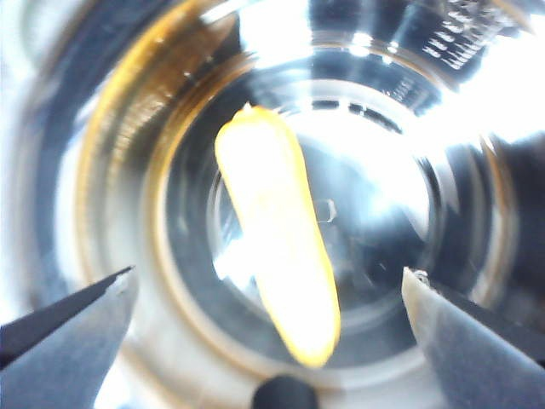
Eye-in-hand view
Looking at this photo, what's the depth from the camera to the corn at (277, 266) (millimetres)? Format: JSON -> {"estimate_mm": 179}
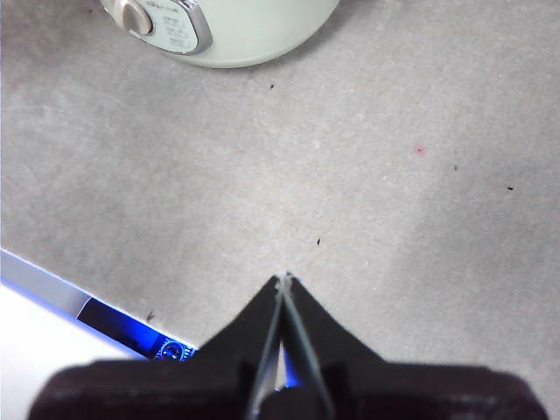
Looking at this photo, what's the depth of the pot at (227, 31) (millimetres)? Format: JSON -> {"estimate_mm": 330}
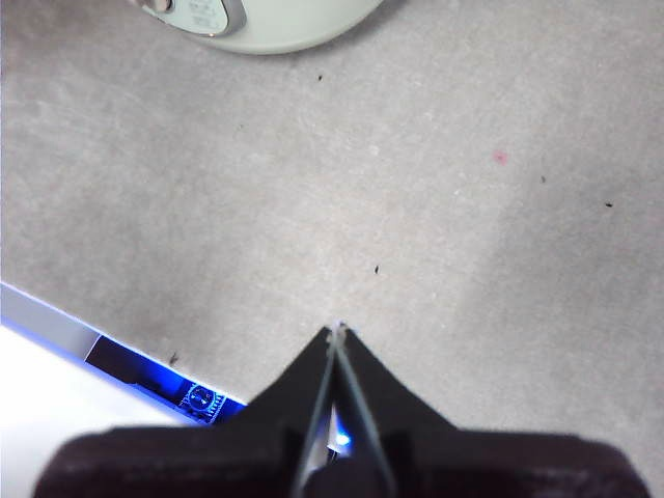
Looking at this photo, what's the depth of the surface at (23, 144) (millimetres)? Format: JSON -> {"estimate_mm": 377}
